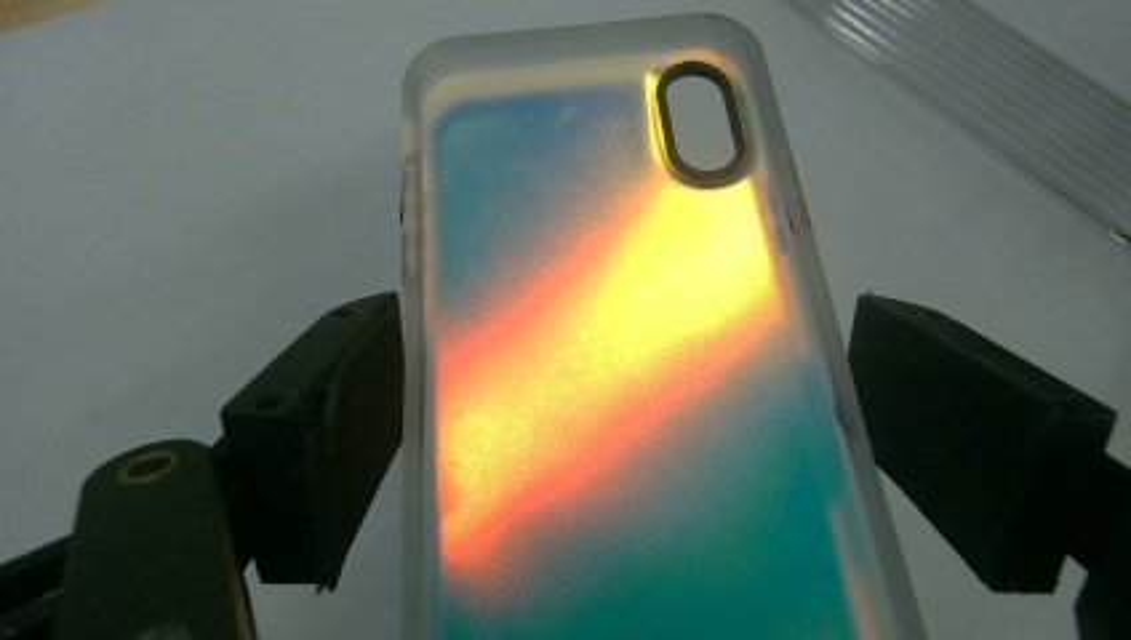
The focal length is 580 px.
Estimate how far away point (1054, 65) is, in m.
0.287
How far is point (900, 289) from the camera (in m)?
0.214
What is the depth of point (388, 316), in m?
0.090
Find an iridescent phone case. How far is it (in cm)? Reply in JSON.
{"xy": [646, 500], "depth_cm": 8.0}
